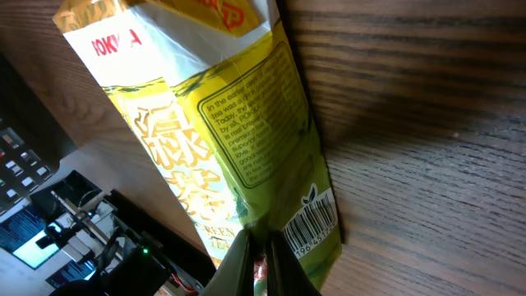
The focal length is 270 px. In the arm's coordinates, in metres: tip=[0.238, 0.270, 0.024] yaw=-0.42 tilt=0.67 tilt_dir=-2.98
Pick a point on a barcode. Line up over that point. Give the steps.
Barcode: pixel (316, 222)
Going straight down, the gripper lands at: (259, 244)
Offset right in the image ~ 0.013 m
Offset up in the image ~ -0.006 m, ignoring height (the point only appears above the landing spot because of the viewpoint)
Image right, in the arm's axes = (cos(yaw), sin(yaw)) = (cos(-0.42), sin(-0.42)) = (0.913, -0.408)
Image up, in the arm's axes = (-sin(yaw), cos(yaw)) = (0.408, 0.913)
Move = offset right * image right + offset up * image up = 0.013 * (0.913, -0.408) + (-0.006) * (0.408, 0.913) = (0.009, -0.011) m
New position = tip + move = (0.238, 0.270) + (0.009, -0.011) = (0.247, 0.259) m
Length of the move = sqrt(0.009**2 + (-0.011)**2) = 0.014 m
Lined up before moving (within 0.02 m)? 0.014 < 0.02, so yes
